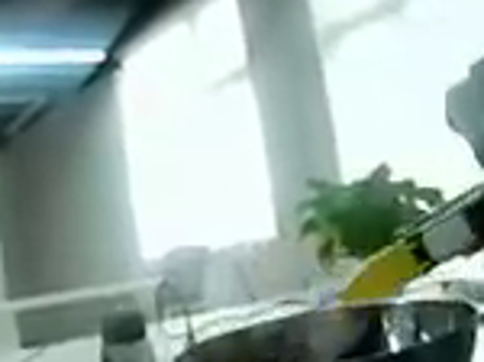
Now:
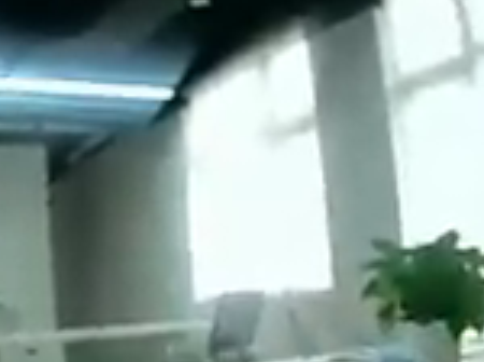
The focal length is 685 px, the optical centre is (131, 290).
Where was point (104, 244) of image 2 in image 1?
[47, 211]
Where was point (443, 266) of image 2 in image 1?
[378, 200]
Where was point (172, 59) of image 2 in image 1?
[102, 22]
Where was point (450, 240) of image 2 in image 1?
[383, 174]
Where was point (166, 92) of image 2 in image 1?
[97, 55]
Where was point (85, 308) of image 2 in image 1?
[33, 277]
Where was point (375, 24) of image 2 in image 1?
out of view
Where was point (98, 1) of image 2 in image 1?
out of view
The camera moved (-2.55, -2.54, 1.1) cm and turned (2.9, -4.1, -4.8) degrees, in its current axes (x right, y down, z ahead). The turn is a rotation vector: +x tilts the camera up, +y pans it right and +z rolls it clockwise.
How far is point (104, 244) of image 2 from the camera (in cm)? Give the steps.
Same point in image 1: (47, 211)
Lens distortion: small
Corrected for the turn = (47, 211) rotated by (-2.9, 4.1, 4.8) degrees = (102, 242)
Parallax in x = 102 - 104 = -2 px, too small to triangulate
Depth by eye ≈ 575.6 cm
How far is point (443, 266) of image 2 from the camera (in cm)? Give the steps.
Same point in image 1: (378, 200)
Lens distortion: too large to triangulate
Depth by eye ≈ 138.4 cm
